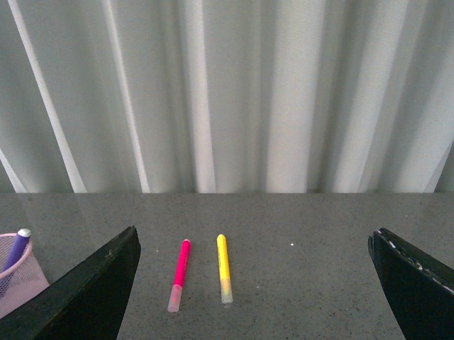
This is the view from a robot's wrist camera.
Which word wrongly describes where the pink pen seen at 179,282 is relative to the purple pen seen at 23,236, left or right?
left
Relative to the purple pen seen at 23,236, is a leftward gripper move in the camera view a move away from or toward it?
toward
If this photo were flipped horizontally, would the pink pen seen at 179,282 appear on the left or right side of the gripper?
right
